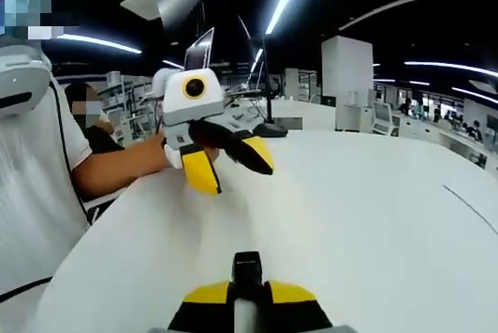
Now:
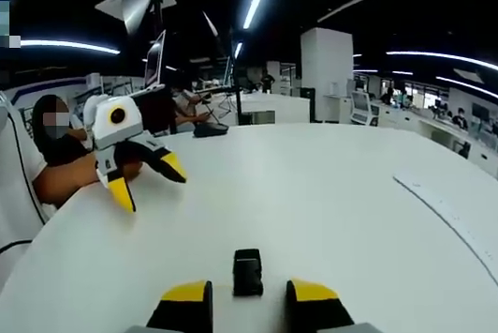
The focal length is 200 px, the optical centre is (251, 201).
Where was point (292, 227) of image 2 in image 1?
[396, 218]
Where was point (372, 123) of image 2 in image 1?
[392, 133]
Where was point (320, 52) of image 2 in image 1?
[341, 60]
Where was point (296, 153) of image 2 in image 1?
[360, 158]
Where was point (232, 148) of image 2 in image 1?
[300, 149]
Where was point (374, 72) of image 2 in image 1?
[392, 82]
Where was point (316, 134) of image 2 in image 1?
[365, 142]
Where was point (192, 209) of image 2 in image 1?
[305, 201]
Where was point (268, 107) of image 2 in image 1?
[295, 113]
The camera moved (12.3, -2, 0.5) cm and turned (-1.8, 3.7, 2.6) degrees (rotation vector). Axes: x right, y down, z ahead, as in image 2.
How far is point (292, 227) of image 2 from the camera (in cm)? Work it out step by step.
Match in image 1: (396, 218)
Lens distortion: too large to triangulate
Depth ≈ 20.5 cm
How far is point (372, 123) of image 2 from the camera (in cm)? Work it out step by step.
Match in image 1: (392, 133)
Lens distortion: too large to triangulate
Depth ≈ 264.1 cm
